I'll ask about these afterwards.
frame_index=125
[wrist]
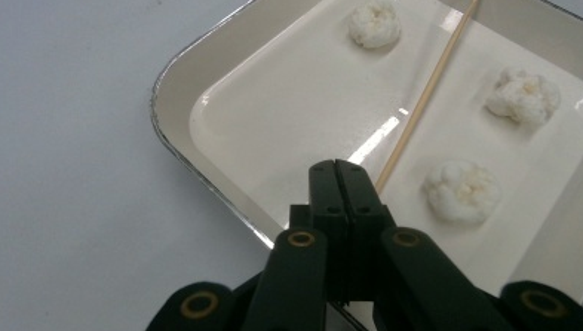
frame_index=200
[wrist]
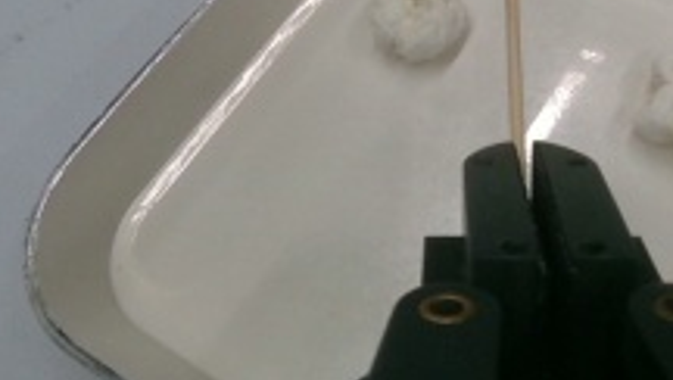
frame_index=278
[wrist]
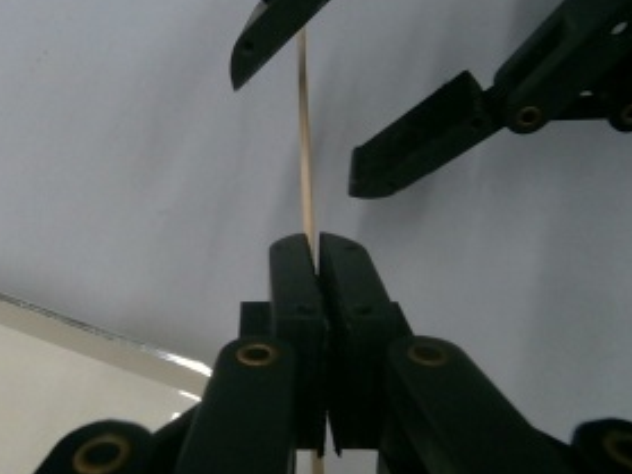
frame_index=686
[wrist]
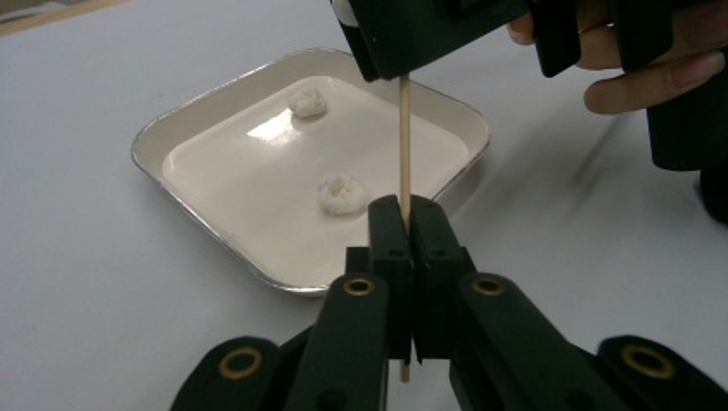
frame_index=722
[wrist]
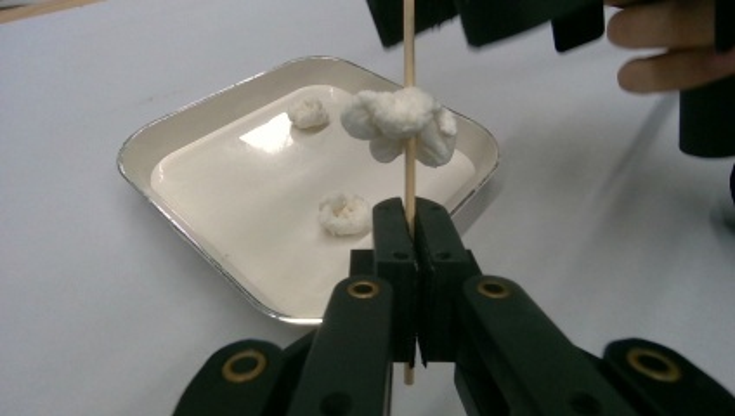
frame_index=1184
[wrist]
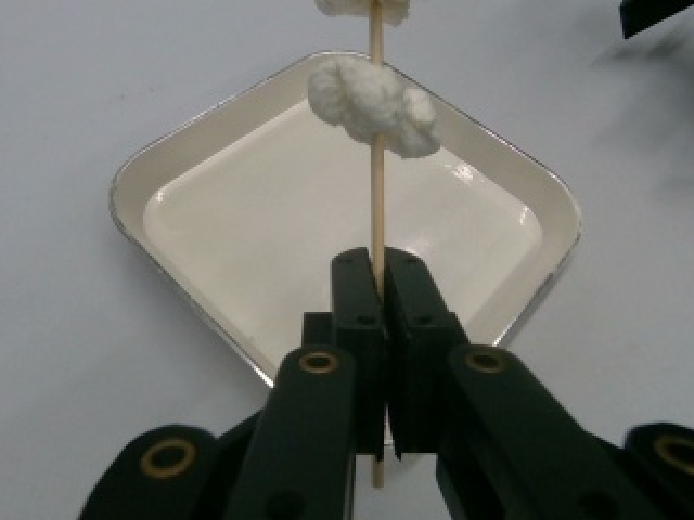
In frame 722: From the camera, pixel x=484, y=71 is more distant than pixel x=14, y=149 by 3.3 inches.
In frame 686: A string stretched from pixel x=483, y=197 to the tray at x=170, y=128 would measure 6.9 inches.
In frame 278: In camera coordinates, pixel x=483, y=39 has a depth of 7.7 inches.
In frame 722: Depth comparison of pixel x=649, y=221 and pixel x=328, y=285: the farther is pixel x=649, y=221.
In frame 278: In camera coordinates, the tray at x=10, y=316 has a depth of 5.7 inches.
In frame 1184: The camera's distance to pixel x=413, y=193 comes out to 8.4 inches.
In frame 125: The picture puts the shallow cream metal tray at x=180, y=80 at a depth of 4.9 inches.
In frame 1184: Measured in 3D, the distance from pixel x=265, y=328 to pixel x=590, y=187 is 6.8 inches.
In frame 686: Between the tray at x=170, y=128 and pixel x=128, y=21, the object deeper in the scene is pixel x=128, y=21.
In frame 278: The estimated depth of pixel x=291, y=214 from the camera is 6.7 inches.
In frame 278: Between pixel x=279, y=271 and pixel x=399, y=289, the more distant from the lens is pixel x=399, y=289.
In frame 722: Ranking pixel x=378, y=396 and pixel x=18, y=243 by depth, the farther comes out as pixel x=18, y=243.
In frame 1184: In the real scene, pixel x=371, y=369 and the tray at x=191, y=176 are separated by 6.0 inches, point to point.
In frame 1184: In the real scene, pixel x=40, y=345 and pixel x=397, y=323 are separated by 5.5 inches, point to point.
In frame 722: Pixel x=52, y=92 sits 9.5 inches from the camera.
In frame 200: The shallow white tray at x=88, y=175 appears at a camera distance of 6.0 inches.
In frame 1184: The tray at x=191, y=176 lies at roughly 7.9 inches from the camera.
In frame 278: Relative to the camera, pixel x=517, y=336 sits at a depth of 6.2 inches.
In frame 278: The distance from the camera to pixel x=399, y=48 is 7.7 inches.
